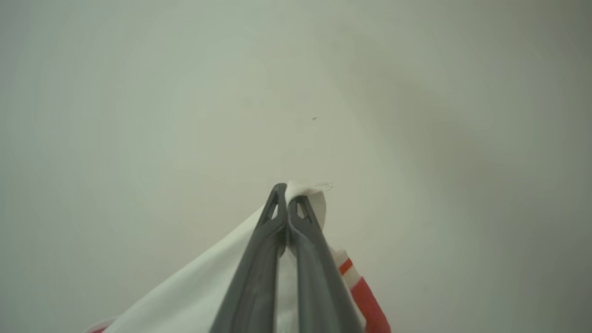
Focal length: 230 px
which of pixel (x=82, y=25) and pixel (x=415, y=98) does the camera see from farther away Pixel (x=82, y=25)
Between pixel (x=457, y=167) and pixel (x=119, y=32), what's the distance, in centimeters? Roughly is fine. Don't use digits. Fifty-eight centimetres
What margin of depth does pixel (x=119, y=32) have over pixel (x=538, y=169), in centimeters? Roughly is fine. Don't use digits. Six centimetres
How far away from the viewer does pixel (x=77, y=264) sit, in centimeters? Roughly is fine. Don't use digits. Thirty-six centimetres
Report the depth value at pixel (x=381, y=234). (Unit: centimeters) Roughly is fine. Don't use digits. Thirty-two centimetres
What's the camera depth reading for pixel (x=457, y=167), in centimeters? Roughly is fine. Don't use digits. Thirty-two centimetres
